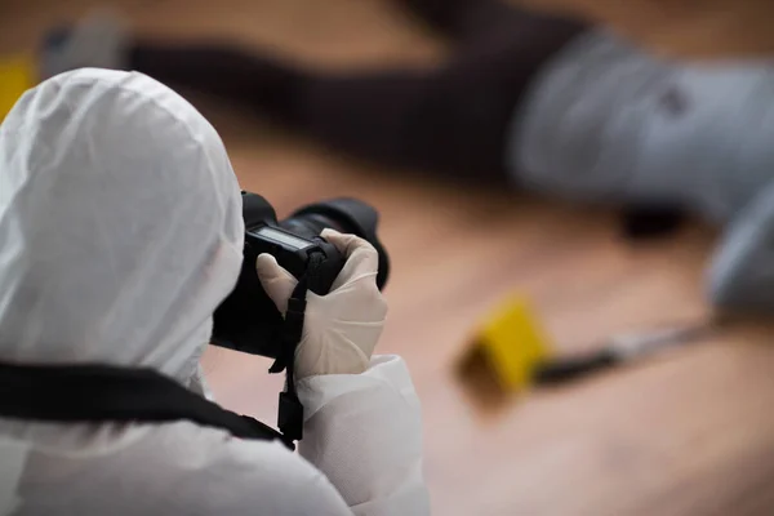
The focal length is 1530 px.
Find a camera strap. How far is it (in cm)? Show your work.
Position in the image: (289, 350)
Edge pixels: (284, 436), (310, 253)
Apparent span = sqrt((310 - 284)**2 + (436 - 253)**2) = 185 px
Real span ~ 16.0 cm
Distance = focal length * real span / apparent span = 1530 * 16.0 / 185 = 132.3 cm
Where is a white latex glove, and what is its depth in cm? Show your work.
Position in the image: (334, 311)
Edge pixels: (328, 230), (339, 373)
Apparent span = sqrt((339 - 328)**2 + (373 - 230)**2) = 143 px
Real span ~ 12.6 cm
Distance = focal length * real span / apparent span = 1530 * 12.6 / 143 = 134.8 cm
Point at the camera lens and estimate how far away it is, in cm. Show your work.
Position in the image: (341, 223)
Edge pixels: (299, 209), (386, 252)
Apparent span = sqrt((386 - 299)**2 + (252 - 209)**2) = 97 px
Real span ~ 8.9 cm
Distance = focal length * real span / apparent span = 1530 * 8.9 / 97 = 140.4 cm
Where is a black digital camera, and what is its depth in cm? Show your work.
Position in the image: (293, 256)
Edge pixels: (214, 343), (352, 199)
Apparent span = sqrt((352 - 214)**2 + (343 - 199)**2) = 199 px
Real span ~ 17.3 cm
Distance = focal length * real span / apparent span = 1530 * 17.3 / 199 = 133.0 cm
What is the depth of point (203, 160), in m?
1.207
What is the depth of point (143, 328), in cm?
119.7
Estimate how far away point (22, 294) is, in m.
1.174
